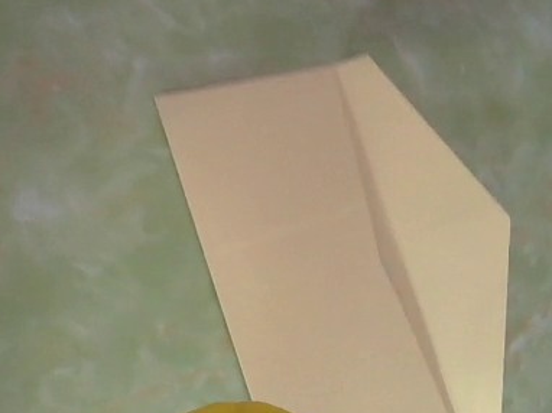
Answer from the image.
distant one of the spot at pixel (42, 126), the spot at pixel (211, 49): spot at pixel (211, 49)
distant one of the spot at pixel (441, 129), the spot at pixel (294, 390): spot at pixel (441, 129)
the spot at pixel (330, 380) depth (cm): 28.0
the spot at pixel (70, 31) depth from viewpoint (cm): 25.9
depth to the spot at pixel (91, 0) (cm): 26.7
